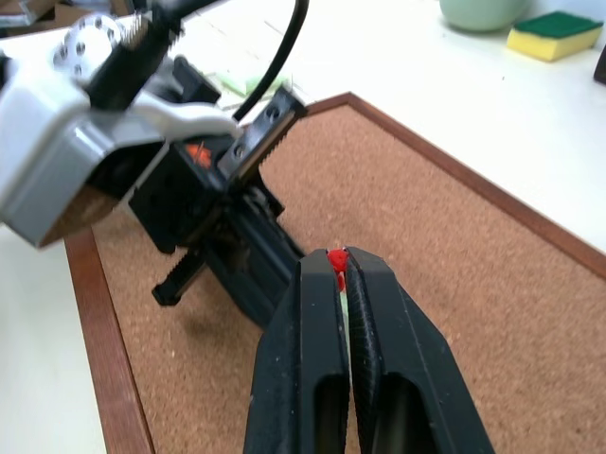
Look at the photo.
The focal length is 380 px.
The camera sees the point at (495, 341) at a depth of 7.5 in.
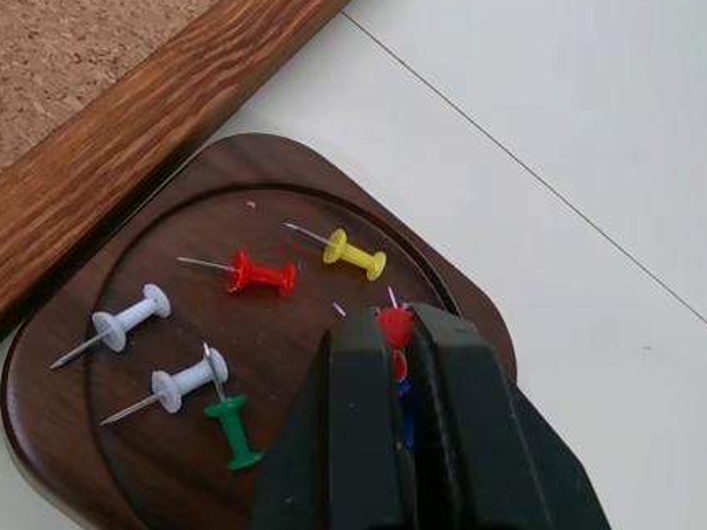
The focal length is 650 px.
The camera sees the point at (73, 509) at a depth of 4.0 in.
